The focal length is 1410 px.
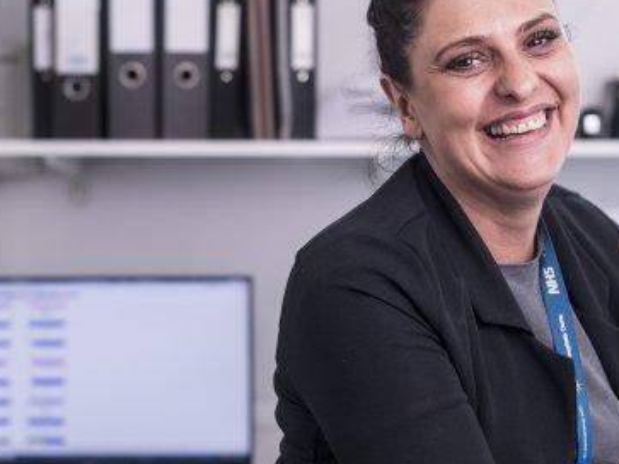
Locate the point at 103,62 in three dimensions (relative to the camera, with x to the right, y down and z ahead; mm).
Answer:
(-372, -306, 2560)

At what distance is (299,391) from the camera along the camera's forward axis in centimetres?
120

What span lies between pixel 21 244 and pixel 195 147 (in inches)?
18.7

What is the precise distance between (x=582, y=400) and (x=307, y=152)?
51.6 inches

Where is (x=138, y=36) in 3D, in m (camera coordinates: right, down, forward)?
(-0.30, -0.35, 2.54)

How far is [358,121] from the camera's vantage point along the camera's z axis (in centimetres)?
267

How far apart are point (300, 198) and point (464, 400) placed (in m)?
1.64

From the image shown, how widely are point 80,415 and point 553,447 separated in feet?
4.68

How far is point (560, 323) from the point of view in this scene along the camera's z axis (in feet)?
4.30

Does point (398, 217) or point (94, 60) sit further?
point (94, 60)

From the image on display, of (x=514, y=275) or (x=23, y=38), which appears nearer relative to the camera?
(x=514, y=275)

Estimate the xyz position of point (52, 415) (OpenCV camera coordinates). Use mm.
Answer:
(-463, 329, 2524)

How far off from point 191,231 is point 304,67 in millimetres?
443

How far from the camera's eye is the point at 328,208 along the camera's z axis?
9.11 feet

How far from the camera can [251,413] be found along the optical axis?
2522 mm

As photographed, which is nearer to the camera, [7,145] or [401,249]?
[401,249]

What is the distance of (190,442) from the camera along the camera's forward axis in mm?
2516

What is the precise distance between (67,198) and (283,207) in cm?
43

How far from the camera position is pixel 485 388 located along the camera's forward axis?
121 cm

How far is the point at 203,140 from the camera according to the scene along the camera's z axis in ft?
8.38

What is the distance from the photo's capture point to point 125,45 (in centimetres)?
254
